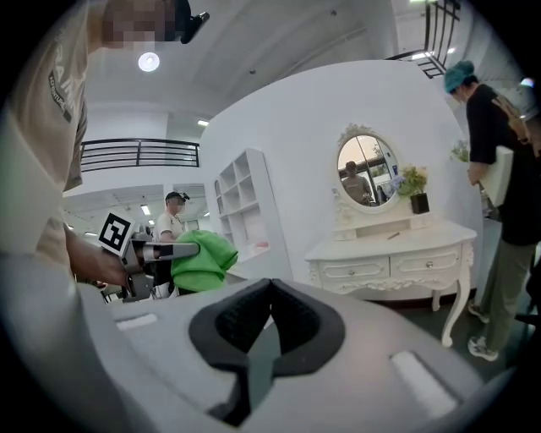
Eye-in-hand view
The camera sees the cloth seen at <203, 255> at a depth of 23.8 cm.
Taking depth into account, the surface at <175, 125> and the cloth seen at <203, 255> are 540.8 cm apart.
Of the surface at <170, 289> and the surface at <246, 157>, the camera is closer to the surface at <170, 289>.
